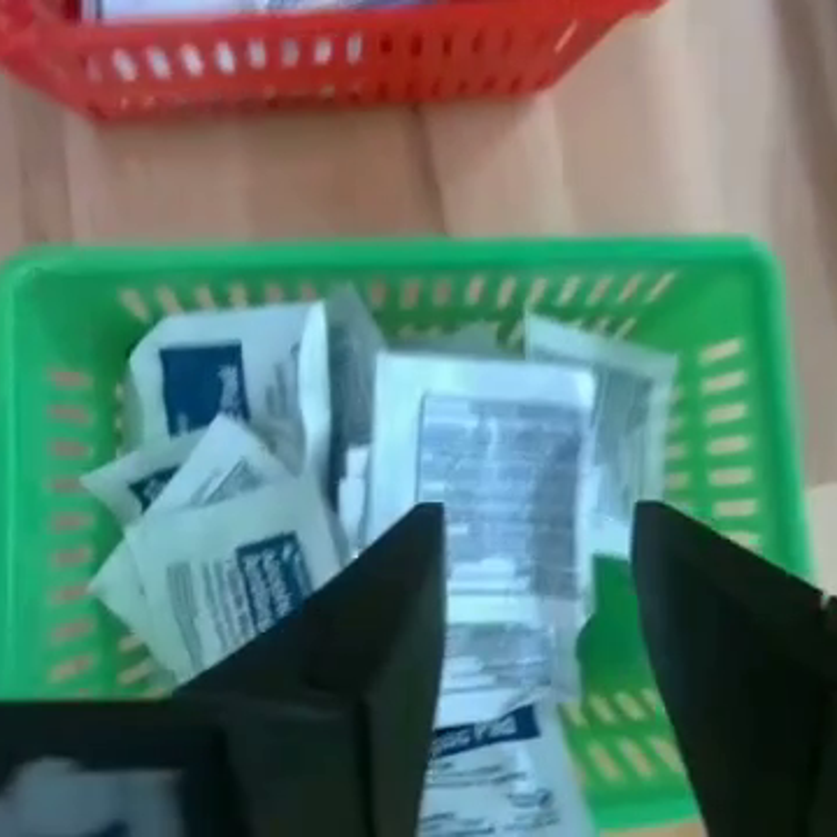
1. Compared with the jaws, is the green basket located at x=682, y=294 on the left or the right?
right
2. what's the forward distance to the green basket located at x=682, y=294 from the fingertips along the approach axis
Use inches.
roughly 2.7 inches
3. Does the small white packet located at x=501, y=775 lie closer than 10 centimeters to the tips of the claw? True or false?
true
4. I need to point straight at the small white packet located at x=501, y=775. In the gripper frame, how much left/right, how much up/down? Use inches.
0.3 inches left and 1.9 inches down
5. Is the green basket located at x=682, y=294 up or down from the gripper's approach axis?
up
